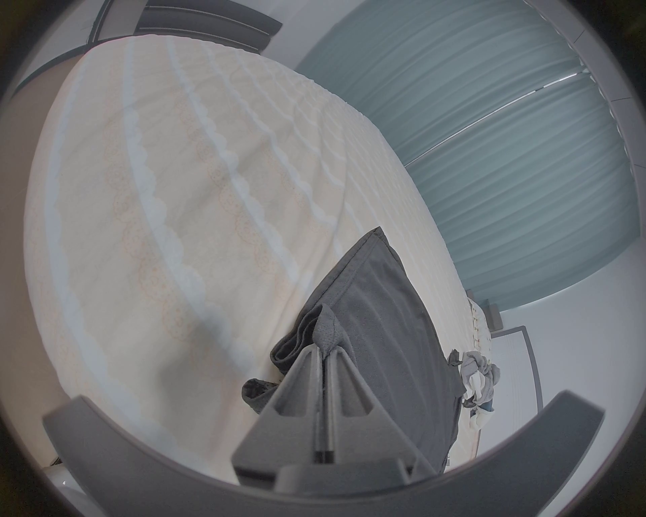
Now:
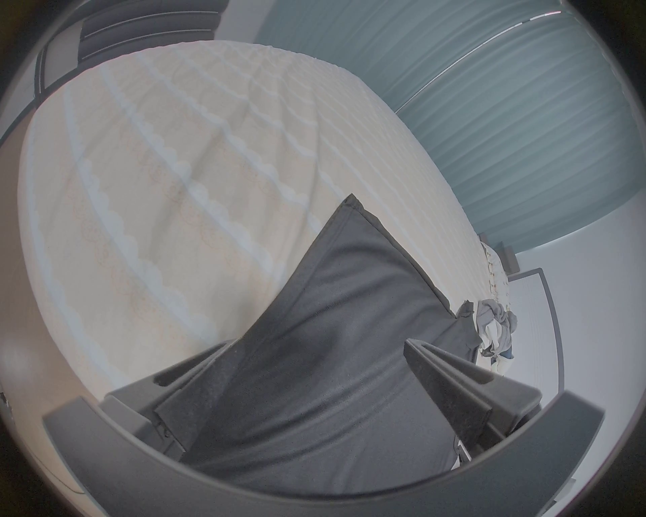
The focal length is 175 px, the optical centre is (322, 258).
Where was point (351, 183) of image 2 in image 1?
[369, 220]
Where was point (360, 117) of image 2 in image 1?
[378, 164]
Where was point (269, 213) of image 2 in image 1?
[301, 225]
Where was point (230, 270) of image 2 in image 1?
[257, 268]
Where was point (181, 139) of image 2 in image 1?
[232, 133]
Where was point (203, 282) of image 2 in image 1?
[227, 272]
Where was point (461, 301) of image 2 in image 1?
[450, 350]
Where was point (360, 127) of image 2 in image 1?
[377, 173]
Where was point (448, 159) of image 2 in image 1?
[446, 216]
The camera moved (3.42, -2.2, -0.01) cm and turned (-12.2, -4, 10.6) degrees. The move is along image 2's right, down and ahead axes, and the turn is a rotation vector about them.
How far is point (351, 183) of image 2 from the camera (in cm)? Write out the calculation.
Match in image 1: (369, 220)
Lens distortion: small
Without the rotation = (369, 220) rotated by (12.2, 4, -10.6) degrees = (374, 167)
Parallax in x = 374 - 351 = 23 px
Pixels from centre = 374 - 322 = 52 px
Depth = (focal length × move right - pixels from centre × move ahead) / parallax = (175 × 3.42 - 52 × (-0.01)) / 23 = (598.5 - (-0.52)) / 23 = 599.02 / 23 = 26.0 cm
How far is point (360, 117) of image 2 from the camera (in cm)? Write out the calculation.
Match in image 1: (378, 164)
Lens distortion: too large to triangulate
Depth by eye ≈ 42.6 cm
